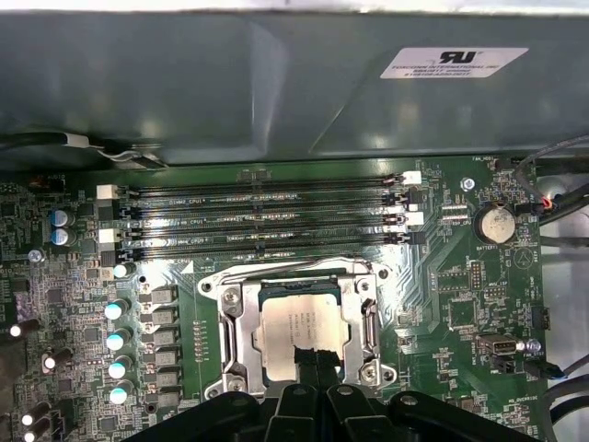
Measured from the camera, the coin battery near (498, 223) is 20.2 centimetres away.
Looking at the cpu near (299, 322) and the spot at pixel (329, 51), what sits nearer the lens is the spot at pixel (329, 51).
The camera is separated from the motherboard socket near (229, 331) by 18.7 centimetres.
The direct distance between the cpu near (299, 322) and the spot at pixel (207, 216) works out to 7.2 centimetres.
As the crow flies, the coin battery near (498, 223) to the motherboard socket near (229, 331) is 15.8 centimetres.
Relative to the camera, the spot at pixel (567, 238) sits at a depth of 23.0 centimetres.
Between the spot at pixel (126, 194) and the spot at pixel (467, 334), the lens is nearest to the spot at pixel (126, 194).
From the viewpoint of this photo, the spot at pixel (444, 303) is 20.5 centimetres away.
